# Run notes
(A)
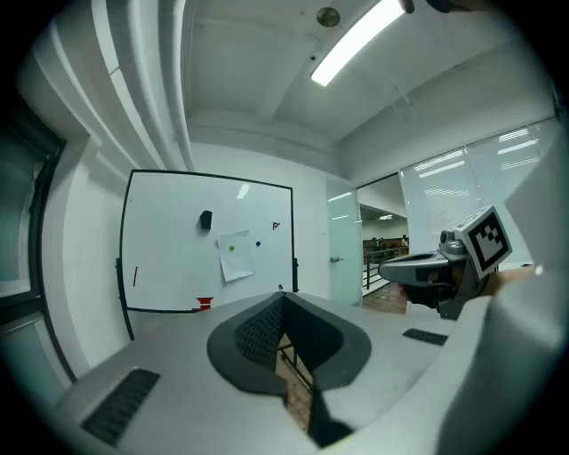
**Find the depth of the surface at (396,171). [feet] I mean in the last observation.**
6.0

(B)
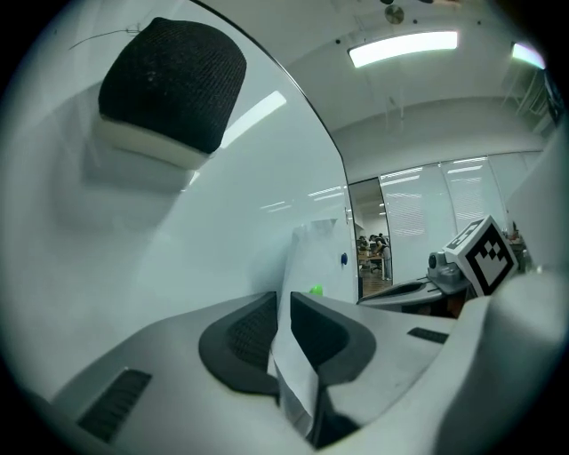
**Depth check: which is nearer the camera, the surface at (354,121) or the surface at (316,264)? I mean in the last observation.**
surface at (316,264)

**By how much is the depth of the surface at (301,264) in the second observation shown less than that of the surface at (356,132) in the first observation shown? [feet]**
7.4

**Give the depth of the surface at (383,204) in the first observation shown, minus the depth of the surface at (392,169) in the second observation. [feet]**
1.6

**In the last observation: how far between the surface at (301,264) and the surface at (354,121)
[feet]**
10.8

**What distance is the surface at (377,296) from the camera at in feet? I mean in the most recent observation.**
0.5

